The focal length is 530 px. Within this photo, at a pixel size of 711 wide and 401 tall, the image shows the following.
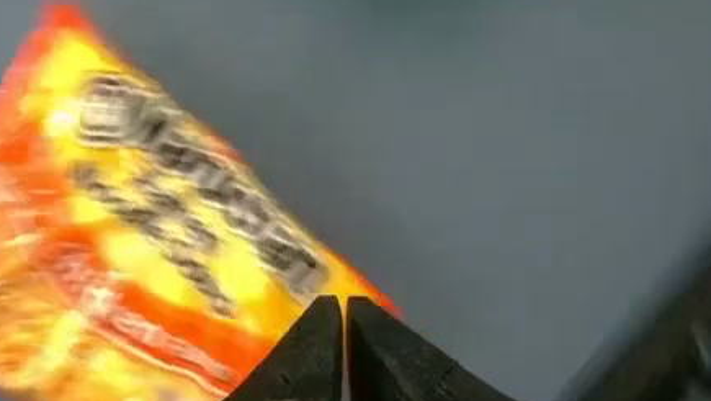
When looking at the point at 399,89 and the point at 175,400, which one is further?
the point at 399,89

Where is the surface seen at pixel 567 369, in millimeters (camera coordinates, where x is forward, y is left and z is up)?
(194, -74, -60)

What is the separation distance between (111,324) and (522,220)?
0.139 metres

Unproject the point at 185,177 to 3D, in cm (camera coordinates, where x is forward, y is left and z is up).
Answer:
(15.2, 5.0, 0.7)

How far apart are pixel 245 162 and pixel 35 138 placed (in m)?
0.067

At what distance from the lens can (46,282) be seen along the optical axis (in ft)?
0.487

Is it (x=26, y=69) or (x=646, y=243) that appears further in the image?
(x=646, y=243)

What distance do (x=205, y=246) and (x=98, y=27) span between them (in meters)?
0.090

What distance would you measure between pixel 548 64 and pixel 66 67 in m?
0.156

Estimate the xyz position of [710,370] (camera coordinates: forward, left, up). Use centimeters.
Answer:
(19.7, -12.3, -6.0)

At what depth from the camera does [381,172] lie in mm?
186

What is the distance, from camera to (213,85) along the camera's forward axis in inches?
7.12

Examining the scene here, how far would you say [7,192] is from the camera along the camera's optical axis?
0.493 ft

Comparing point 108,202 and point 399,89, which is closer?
point 108,202

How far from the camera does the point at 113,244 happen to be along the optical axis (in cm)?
15.0

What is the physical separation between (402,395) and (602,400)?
0.523 ft

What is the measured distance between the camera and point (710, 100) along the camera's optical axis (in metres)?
0.193

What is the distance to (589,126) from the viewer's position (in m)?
0.190

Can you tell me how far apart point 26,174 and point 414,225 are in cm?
12.7

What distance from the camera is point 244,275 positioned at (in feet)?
0.495

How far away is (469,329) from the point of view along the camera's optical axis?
191 mm
